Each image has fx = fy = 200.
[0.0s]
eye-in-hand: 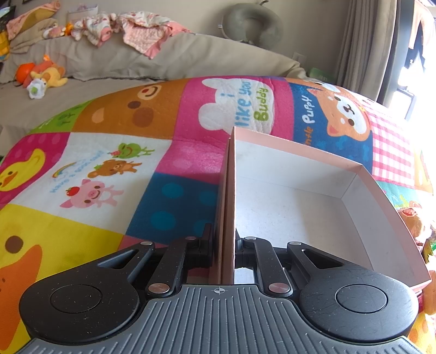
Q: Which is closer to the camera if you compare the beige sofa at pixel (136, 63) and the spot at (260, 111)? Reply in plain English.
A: Of the two, the beige sofa at pixel (136, 63) and the spot at (260, 111), the one nearest the camera is the spot at (260, 111).
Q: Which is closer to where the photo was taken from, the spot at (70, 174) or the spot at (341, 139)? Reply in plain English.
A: Out of the spot at (70, 174) and the spot at (341, 139), closest to the camera is the spot at (70, 174).
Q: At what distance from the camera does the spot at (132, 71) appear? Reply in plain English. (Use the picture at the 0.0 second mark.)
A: The range from the camera to the spot at (132, 71) is 85.9 centimeters.
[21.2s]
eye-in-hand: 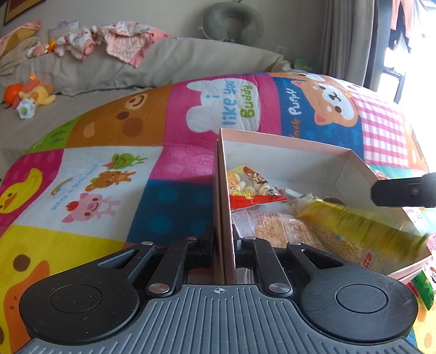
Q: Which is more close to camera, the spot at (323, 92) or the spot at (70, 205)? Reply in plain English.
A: In the comparison between the spot at (323, 92) and the spot at (70, 205), the closer to the camera is the spot at (70, 205).
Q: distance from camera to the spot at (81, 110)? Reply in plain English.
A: The spot at (81, 110) has a depth from the camera of 65.6 centimeters.
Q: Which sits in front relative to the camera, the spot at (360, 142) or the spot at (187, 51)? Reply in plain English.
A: From the camera's viewpoint, the closer of the spot at (360, 142) and the spot at (187, 51) is the spot at (360, 142).
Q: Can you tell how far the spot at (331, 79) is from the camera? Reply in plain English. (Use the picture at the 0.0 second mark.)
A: The spot at (331, 79) sits 82.2 centimeters from the camera.
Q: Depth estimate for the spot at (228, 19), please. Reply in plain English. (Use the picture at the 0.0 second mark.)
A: From the lens, the spot at (228, 19) is about 81.6 centimeters away.
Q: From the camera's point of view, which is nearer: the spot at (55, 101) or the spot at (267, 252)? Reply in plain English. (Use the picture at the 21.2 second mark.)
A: Of the spot at (55, 101) and the spot at (267, 252), the one in front from the camera's view is the spot at (267, 252).
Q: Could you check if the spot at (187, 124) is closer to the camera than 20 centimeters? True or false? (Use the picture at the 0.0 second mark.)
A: False.
